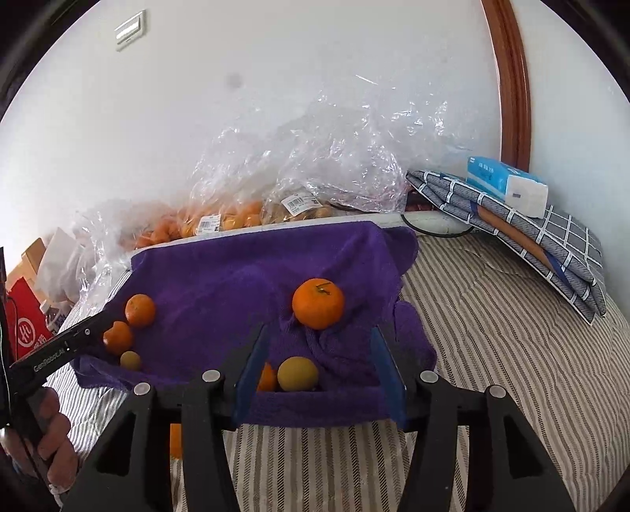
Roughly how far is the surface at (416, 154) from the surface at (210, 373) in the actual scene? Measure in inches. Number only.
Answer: 11.3
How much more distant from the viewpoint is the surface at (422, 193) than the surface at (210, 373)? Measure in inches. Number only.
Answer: 9.1
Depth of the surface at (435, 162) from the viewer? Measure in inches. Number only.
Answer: 9.7
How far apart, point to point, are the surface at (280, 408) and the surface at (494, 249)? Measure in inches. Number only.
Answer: 12.2
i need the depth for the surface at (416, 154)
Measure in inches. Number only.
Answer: 9.8
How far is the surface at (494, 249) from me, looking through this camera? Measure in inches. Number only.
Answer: 10.4
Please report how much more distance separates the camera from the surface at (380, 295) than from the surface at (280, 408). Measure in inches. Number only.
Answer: 3.0
